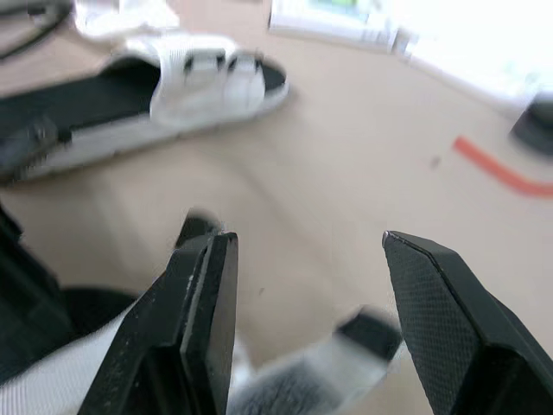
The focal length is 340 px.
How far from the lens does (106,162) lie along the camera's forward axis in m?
0.245

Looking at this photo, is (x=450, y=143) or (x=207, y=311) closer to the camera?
(x=207, y=311)

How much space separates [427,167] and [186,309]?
29.7cm

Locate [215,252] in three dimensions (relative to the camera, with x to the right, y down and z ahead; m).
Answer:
(-0.014, 0.010, 0.078)

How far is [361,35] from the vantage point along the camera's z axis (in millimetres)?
512

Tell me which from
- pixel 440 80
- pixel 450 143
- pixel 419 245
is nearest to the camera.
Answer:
pixel 419 245

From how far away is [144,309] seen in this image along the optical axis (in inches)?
2.50

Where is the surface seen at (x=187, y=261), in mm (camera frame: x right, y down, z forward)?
(-19, 11, 73)

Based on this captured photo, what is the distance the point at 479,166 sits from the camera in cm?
33.1

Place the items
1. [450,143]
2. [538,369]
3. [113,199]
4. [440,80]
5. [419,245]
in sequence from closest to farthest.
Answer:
[538,369] → [419,245] → [113,199] → [450,143] → [440,80]

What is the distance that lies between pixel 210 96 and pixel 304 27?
31.7cm

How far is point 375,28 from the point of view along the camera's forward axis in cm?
50.9

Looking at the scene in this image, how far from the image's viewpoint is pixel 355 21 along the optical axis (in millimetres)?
509

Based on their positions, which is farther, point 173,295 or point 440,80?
point 440,80

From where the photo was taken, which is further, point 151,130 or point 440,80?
point 440,80

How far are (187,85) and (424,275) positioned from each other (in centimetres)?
21.6

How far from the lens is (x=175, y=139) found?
26.9 cm

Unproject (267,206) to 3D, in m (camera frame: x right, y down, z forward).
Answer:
(-0.006, -0.003, 0.235)

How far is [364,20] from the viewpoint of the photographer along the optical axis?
1.708 ft

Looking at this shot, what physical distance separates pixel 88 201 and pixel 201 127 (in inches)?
4.03

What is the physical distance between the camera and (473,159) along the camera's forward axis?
337mm

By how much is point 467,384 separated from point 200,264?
0.184ft
